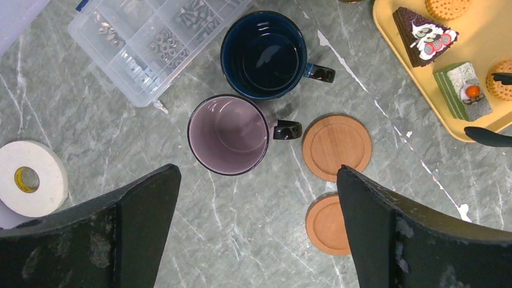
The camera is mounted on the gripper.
Operator: To approach the mauve mug at (232, 129) from its side facing away from the gripper, should you come in from the left or right, in the camera's view?
Robot: Left.
Operator: If you covered the half of the photo that doesn't show the part of the yellow tray at (503, 26), which half would stay visible, left or right?
Robot: Right.
Operator: Rotate the picture 90 degrees clockwise: which edge, bottom or top, is the yellow tray at (503, 26) now closer to?
Robot: Bottom.
Operator: If a perception system reported the mauve mug at (232, 129)'s side relative to the gripper in the camera view with left and right swapped by a bug, which side would it report, left or right?
Robot: Right.
